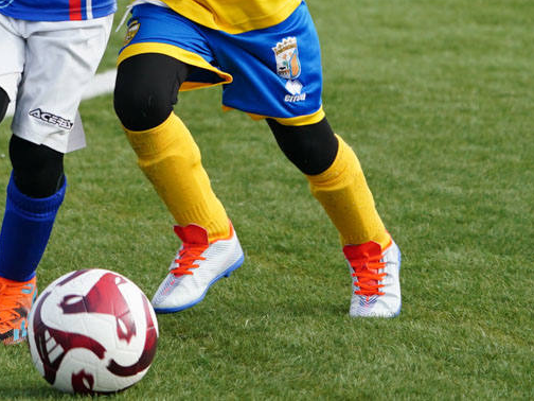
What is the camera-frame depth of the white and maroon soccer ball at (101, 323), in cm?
592.6
